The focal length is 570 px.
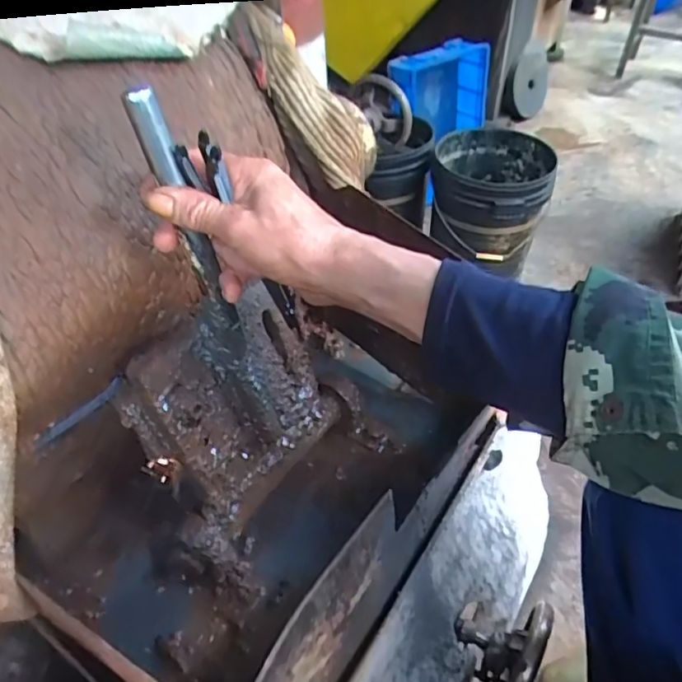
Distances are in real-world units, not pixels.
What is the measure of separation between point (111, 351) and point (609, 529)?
0.381 metres

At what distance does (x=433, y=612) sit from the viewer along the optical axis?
474 millimetres

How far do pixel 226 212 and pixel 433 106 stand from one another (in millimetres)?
2318

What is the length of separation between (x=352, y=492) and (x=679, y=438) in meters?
0.362

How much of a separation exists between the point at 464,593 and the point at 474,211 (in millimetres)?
1292

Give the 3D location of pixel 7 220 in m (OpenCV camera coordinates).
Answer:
(-0.208, -0.075, 0.353)

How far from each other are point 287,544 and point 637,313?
1.225 ft

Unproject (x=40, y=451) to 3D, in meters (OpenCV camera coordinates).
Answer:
(-0.232, 0.085, 0.437)

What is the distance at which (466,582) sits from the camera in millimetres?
512

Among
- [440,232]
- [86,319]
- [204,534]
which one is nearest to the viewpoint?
[86,319]

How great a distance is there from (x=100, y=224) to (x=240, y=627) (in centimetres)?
33.8

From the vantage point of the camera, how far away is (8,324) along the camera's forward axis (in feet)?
1.130

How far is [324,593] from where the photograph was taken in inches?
13.22

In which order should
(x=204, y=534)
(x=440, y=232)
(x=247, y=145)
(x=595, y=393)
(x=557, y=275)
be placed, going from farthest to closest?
(x=557, y=275) > (x=440, y=232) > (x=247, y=145) > (x=204, y=534) > (x=595, y=393)

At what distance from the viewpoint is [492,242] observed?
171.1 cm

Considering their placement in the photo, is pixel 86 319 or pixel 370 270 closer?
pixel 370 270

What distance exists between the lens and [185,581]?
50.4 cm

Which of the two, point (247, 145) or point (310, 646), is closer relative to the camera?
point (310, 646)

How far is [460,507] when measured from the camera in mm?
508

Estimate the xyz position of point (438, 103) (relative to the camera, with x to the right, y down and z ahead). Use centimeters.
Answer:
(40.5, -98.7, 235.1)

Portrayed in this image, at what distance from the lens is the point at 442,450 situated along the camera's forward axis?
0.599 meters

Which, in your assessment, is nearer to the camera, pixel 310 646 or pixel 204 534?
pixel 310 646

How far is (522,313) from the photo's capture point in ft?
1.027
